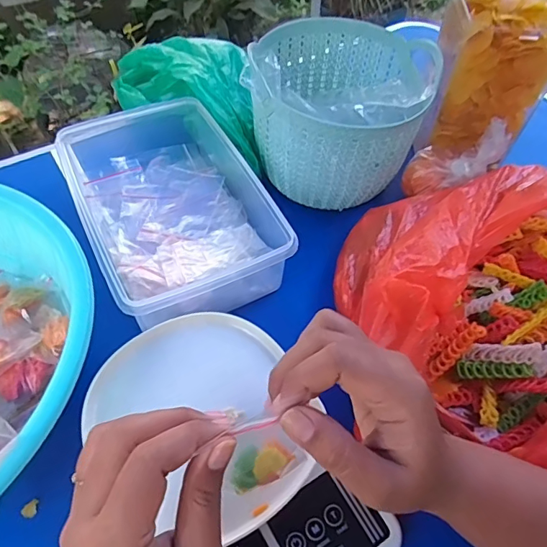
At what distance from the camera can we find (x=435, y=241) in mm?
360

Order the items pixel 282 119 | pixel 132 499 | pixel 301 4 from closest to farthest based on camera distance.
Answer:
pixel 132 499
pixel 282 119
pixel 301 4

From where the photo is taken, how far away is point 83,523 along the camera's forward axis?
0.197m

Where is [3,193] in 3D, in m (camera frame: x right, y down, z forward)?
(-0.215, -0.064, 0.367)

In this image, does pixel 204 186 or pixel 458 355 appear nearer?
pixel 458 355

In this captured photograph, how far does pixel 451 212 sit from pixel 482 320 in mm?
97

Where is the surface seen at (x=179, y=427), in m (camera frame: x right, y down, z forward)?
(-0.043, 0.070, 0.209)

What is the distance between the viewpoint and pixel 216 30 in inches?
61.91

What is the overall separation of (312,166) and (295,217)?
74mm

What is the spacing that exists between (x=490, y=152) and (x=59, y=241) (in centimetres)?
40.3

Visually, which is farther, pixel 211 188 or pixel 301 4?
pixel 301 4

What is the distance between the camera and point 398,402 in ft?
0.728

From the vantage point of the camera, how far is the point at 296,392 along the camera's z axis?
0.723ft

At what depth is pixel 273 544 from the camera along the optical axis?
11.81 inches

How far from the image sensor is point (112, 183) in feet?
1.585

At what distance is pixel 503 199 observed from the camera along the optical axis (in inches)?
16.83

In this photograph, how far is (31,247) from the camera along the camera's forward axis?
0.385 m

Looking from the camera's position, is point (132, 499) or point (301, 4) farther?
point (301, 4)

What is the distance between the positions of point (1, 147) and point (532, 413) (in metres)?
1.439

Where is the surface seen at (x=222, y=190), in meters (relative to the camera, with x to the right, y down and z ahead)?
(-0.053, -0.087, 0.481)

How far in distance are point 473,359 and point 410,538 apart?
0.148m

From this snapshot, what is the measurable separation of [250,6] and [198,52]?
1.126 m

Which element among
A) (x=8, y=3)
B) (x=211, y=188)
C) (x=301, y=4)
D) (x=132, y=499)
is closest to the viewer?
(x=132, y=499)
